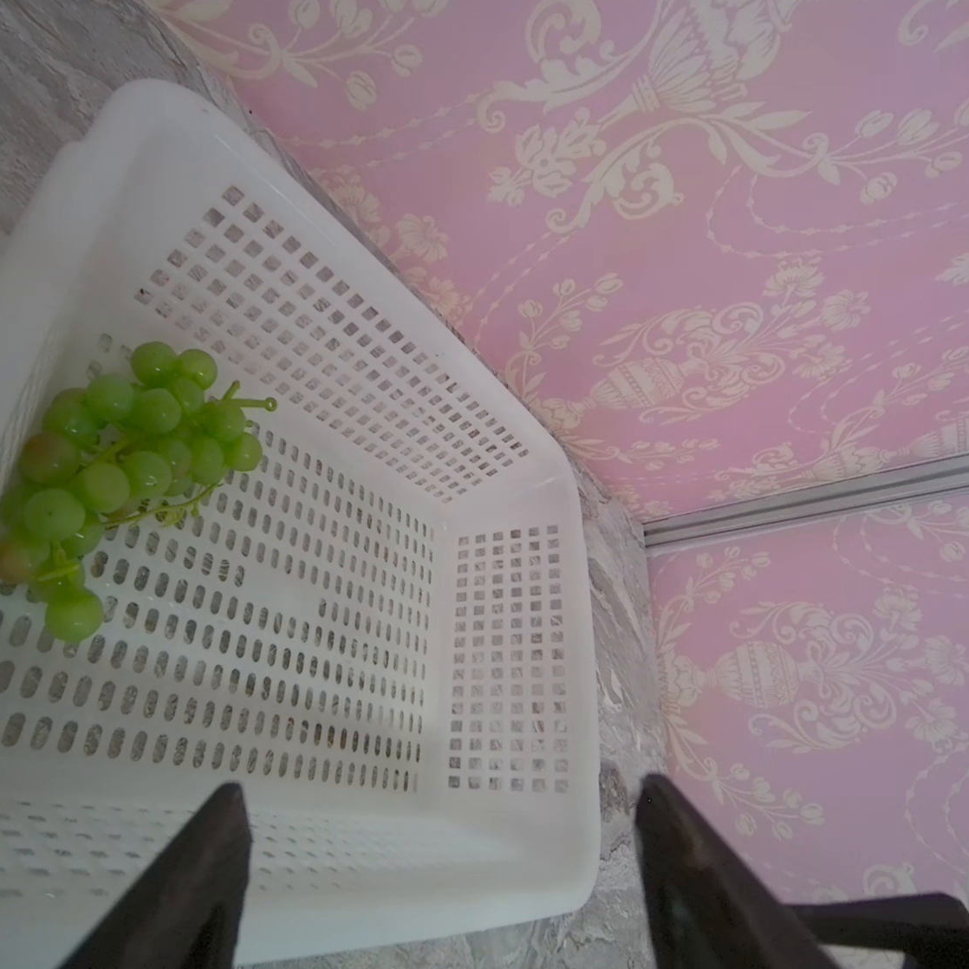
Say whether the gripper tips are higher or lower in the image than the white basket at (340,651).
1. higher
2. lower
2.
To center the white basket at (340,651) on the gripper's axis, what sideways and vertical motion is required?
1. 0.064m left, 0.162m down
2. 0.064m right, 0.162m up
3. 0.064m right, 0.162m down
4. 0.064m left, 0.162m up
1.
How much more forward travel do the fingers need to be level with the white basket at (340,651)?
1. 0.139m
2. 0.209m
2.
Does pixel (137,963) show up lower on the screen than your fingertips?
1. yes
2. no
1.
